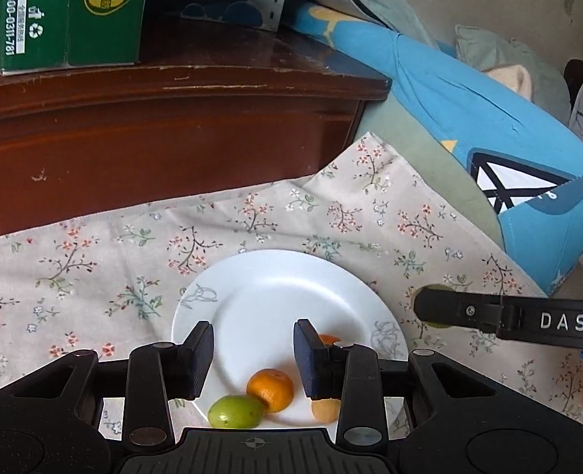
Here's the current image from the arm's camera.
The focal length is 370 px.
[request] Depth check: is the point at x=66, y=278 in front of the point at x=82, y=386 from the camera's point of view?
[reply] no
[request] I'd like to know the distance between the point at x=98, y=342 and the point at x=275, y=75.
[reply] I get 28.5 cm.
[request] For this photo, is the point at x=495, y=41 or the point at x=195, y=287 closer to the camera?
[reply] The closer one is the point at x=195, y=287.
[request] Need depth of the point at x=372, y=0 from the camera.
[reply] It's about 42.8 cm away.
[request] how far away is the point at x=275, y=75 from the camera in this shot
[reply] The camera is 32.8 cm from the point at x=275, y=75.
